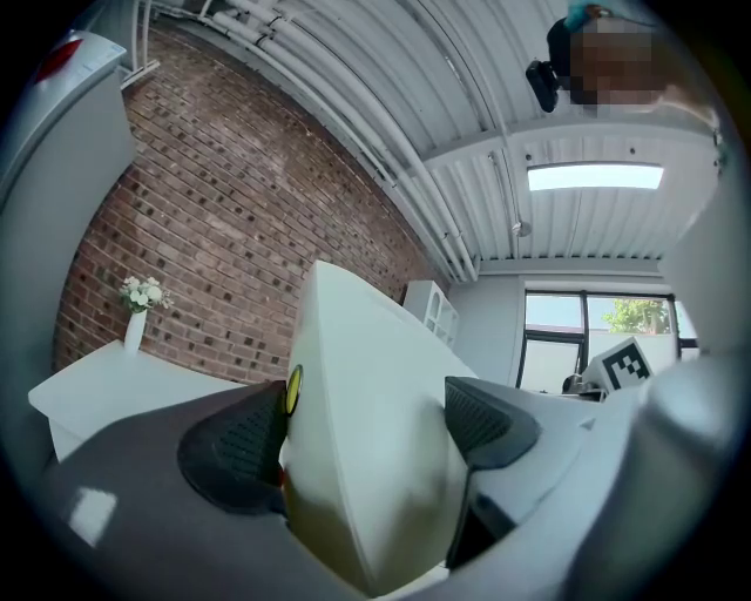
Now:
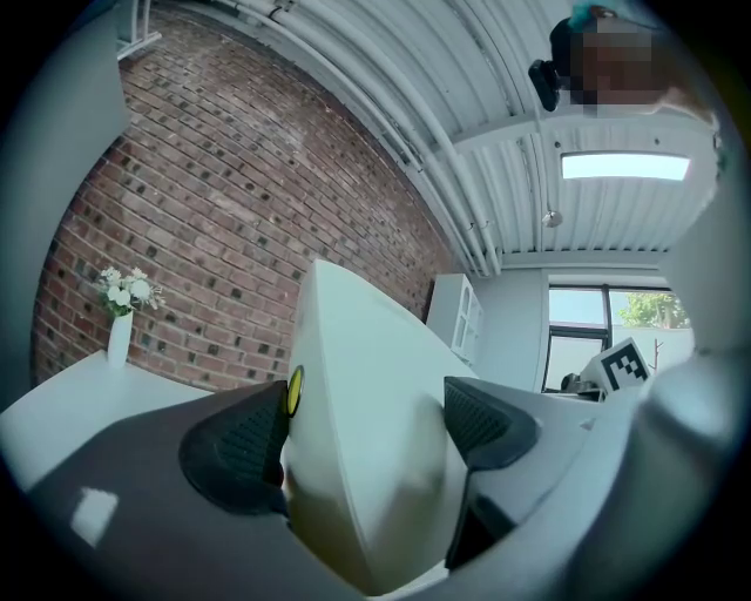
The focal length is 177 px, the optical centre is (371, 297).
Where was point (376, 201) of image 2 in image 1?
[349, 216]
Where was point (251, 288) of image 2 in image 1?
[239, 292]
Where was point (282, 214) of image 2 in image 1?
[265, 232]
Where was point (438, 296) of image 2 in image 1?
[409, 300]
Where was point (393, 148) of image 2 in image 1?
[370, 165]
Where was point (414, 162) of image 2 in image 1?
[388, 178]
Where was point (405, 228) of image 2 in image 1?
[378, 239]
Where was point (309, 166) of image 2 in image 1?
[289, 189]
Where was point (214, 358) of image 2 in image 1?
[209, 348]
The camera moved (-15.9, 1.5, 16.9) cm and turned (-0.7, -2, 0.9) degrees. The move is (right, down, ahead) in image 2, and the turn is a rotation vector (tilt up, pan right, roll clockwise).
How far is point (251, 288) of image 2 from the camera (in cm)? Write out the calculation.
Same point in image 1: (239, 292)
Lens distortion: too large to triangulate
Depth by eye ≈ 63.1 cm
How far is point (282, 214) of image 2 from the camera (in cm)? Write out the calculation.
Same point in image 1: (265, 232)
Lens distortion: too large to triangulate
Depth by eye ≈ 69.9 cm
